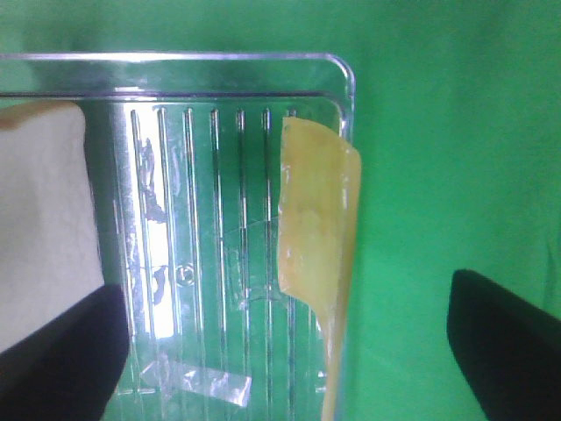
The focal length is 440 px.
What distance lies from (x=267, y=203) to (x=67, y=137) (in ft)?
0.281

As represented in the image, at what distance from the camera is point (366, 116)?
0.631 ft

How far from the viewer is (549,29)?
0.185 metres

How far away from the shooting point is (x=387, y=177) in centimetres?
20.0

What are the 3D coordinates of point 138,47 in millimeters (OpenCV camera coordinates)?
(-58, -60, 182)

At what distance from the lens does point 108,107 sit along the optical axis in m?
0.188

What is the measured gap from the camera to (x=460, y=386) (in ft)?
0.762

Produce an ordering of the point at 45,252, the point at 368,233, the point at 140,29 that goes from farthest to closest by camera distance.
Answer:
the point at 368,233 → the point at 140,29 → the point at 45,252

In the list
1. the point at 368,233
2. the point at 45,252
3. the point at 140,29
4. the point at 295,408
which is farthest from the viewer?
the point at 295,408

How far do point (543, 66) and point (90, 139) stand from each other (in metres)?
0.196

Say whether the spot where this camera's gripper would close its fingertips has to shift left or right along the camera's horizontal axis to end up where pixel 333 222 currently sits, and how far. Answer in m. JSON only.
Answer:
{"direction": "right", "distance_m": 0.019}

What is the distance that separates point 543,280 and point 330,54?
0.151m

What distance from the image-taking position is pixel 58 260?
0.544ft

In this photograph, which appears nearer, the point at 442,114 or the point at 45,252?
the point at 45,252

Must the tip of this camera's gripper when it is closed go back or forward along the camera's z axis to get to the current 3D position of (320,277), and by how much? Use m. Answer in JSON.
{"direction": "forward", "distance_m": 0.059}

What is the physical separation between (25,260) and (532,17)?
0.216 metres

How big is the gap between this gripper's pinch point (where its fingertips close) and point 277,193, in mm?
85

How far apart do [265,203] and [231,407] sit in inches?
4.29

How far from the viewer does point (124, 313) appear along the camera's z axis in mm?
118

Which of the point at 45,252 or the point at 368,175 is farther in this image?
the point at 368,175

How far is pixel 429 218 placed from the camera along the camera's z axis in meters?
0.206

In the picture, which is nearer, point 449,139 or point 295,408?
point 449,139

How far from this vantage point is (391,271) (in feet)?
0.697

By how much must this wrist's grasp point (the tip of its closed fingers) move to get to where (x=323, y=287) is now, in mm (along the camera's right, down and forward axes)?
(17, 6, 56)

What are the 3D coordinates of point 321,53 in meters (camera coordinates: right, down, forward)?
(0.017, -0.059, 0.185)

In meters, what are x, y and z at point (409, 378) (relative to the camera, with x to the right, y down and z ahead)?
(0.067, 0.096, 0.230)

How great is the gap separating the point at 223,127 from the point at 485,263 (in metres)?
0.140
